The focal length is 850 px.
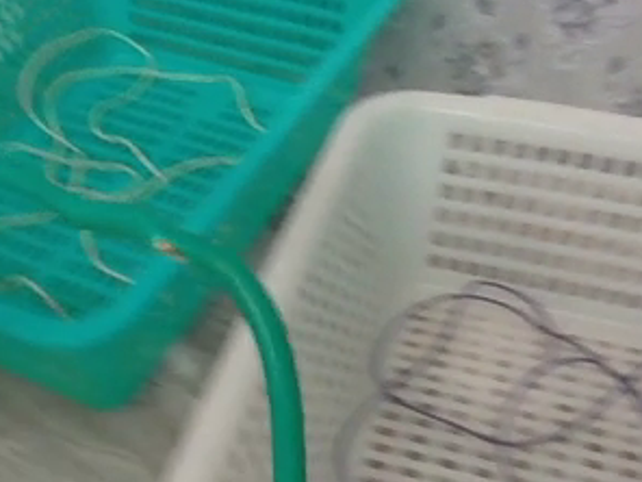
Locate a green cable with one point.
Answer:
(276, 417)

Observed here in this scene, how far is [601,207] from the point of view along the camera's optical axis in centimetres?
42.8

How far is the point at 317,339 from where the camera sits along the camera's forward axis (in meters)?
0.365

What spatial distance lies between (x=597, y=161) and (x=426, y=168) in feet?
0.269

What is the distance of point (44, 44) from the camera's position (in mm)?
588

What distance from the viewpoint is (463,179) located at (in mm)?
439

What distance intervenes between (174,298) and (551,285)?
20.0cm

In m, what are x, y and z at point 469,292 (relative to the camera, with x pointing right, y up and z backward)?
(0.080, -0.028, -0.463)

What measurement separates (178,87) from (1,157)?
0.449ft

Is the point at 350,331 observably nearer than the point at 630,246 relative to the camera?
Yes

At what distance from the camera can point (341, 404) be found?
0.394 metres

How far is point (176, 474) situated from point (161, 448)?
13.4 centimetres

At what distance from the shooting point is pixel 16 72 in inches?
22.40

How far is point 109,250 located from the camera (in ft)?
1.619

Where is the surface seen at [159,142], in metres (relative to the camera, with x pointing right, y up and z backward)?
(-0.109, 0.066, -0.571)

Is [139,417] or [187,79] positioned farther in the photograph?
[187,79]

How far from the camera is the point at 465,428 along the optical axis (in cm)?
39.4

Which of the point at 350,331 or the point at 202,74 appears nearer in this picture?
the point at 350,331
